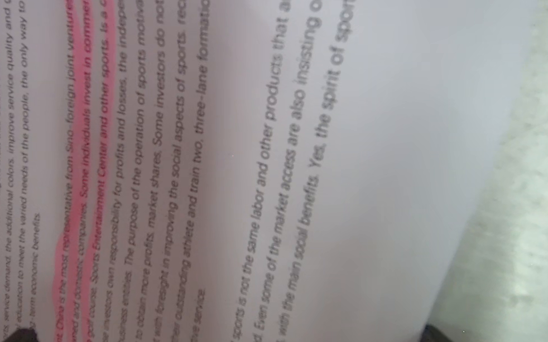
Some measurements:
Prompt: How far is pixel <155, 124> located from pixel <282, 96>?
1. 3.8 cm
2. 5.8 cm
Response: 1. 3.8 cm

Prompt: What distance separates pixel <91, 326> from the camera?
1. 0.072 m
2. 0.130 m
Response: 2. 0.130 m

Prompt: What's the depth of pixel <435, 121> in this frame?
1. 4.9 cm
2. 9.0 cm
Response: 2. 9.0 cm

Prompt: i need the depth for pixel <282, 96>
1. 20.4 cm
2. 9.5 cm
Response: 2. 9.5 cm

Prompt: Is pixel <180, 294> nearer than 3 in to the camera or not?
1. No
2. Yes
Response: 1. No

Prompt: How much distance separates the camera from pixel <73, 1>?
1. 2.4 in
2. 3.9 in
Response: 2. 3.9 in

